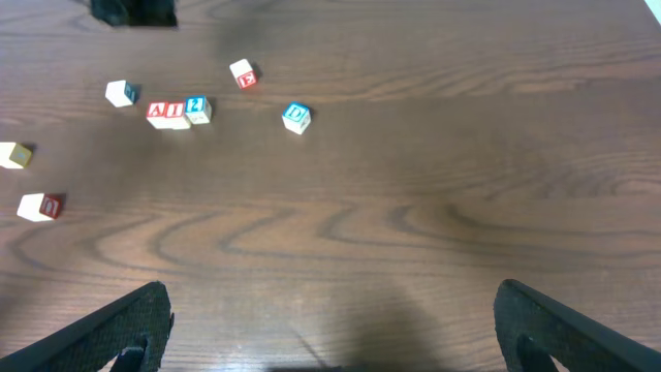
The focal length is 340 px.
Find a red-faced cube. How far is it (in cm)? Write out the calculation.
Position in the image: (240, 67)
Opposite edges: (237, 61), (249, 85)
Size in pixels = sqrt((249 - 237)^2 + (85 - 61)^2) = 27 px
Physical size ≈ 4.1 cm
Distance from the camera = focal length * physical size / size in pixels = 340 * 4.1 / 27 = 51.6 cm
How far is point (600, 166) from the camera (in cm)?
45.2
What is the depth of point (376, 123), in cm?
51.0
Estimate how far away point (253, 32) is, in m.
0.617
